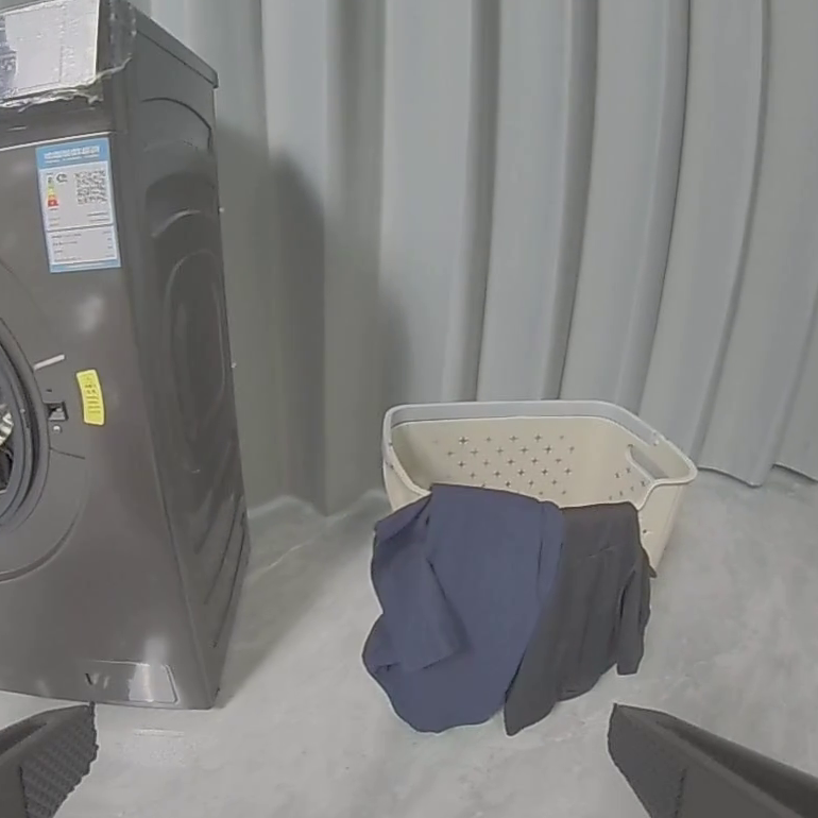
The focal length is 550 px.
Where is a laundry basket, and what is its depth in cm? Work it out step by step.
Pixel: (510, 419)
Endpoints: (384, 431), (682, 495)
Apparent span = sqrt((682 - 384)^2 + (495 - 431)^2) = 305 px
Physical span ≈ 40.6 cm
Distance = focal length * physical span / apparent span = 550 * 40.6 / 305 = 73.2 cm
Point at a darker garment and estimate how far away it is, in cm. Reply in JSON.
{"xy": [592, 595], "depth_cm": 60.1}
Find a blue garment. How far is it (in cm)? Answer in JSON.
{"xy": [456, 589], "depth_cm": 57.6}
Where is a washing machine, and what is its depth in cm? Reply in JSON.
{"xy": [170, 323], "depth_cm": 55.8}
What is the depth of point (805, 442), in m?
1.166
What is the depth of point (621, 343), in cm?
102.1
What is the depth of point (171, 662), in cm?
65.3
